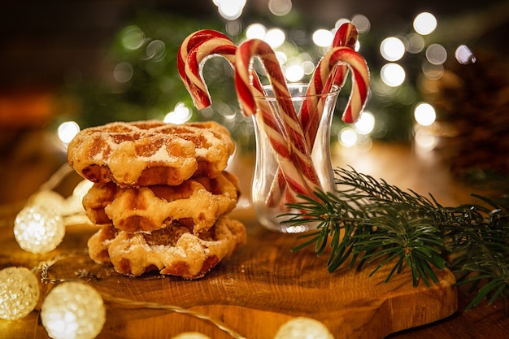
The distance from the camera to the glass cup rim is 0.593 m.
In camera coordinates, the golden brown waffle at (150, 153) has a depth of 0.546 m.
The estimated distance from the candy cane at (316, 94) to the string light at (38, 229) is 0.193 m.
